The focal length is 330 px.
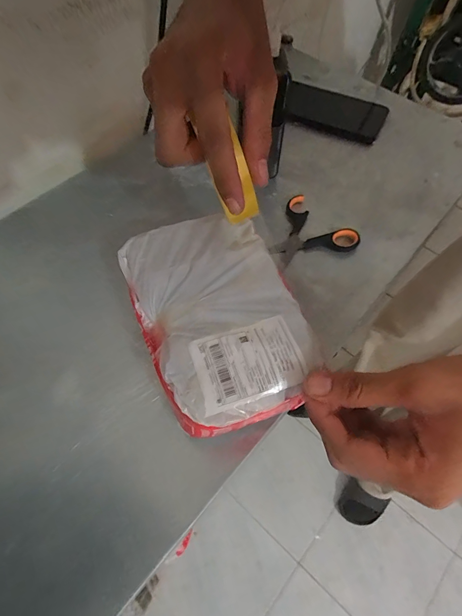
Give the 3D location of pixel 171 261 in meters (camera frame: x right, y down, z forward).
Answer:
(-0.052, -0.040, 0.293)

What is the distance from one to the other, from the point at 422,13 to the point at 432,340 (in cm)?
74.3

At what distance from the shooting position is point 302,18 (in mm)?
601

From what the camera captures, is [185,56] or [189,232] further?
[189,232]

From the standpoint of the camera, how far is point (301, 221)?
16.32 inches

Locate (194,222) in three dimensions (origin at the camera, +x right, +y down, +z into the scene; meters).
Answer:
(-0.036, -0.083, 0.326)

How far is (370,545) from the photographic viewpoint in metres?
0.896

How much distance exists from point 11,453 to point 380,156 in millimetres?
561

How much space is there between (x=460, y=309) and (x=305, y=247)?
13.88 inches

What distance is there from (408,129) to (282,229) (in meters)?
0.278

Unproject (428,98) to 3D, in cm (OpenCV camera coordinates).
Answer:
(45.7, -48.4, 81.2)

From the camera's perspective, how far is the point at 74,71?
393 millimetres

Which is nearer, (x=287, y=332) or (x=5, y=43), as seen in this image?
(x=287, y=332)

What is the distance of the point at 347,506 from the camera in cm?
93.0

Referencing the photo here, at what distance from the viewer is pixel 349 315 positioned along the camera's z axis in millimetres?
360

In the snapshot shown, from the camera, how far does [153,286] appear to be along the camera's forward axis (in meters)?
0.282

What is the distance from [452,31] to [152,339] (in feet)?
3.145

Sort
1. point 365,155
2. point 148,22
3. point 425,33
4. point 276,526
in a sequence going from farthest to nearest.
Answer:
point 276,526 → point 425,33 → point 365,155 → point 148,22

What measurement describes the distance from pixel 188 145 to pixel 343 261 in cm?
23.3

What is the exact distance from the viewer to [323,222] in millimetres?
415

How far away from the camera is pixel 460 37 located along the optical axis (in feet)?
2.490

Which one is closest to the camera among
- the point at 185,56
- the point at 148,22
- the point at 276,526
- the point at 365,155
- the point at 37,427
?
the point at 185,56

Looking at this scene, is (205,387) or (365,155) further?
(365,155)
